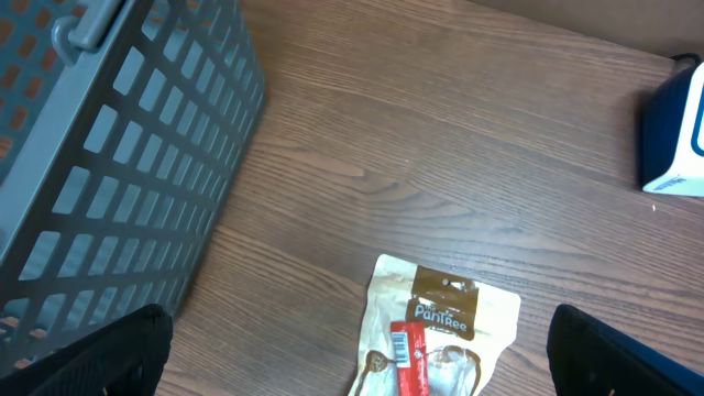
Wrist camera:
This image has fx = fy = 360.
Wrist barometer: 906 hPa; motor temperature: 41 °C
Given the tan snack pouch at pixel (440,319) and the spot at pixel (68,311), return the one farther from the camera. tan snack pouch at pixel (440,319)
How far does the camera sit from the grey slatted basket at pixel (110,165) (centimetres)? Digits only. 20.3
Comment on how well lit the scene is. The scene is evenly lit, with only soft shadows and clearly visible detail.
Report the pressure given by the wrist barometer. The wrist barometer reads 906 hPa.
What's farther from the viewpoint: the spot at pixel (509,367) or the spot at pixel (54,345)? spot at pixel (509,367)
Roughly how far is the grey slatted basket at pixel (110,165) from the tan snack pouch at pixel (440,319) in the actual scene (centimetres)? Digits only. 30.9
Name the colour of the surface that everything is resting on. Brown
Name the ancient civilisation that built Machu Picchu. Machu Picchu was built by the Inca.
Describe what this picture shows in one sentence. A grey plastic basket with rectangular holes, a small cream and brown packet with a red strip, and part of a blue and white object sit on a brown wood-grain surface, with dark gripper fingers at the bottom edges.
